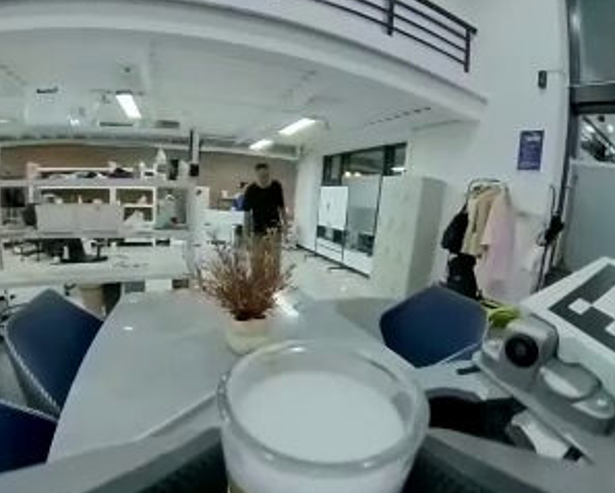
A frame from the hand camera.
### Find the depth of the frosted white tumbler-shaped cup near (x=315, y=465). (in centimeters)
5.9 centimeters

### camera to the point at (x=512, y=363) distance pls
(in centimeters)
13.7 centimeters

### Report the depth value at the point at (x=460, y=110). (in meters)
3.464 meters

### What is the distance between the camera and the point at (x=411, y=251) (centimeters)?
415.9 centimeters

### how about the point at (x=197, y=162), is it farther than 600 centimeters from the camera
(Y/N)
N

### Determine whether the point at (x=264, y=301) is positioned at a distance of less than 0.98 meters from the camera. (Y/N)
Y

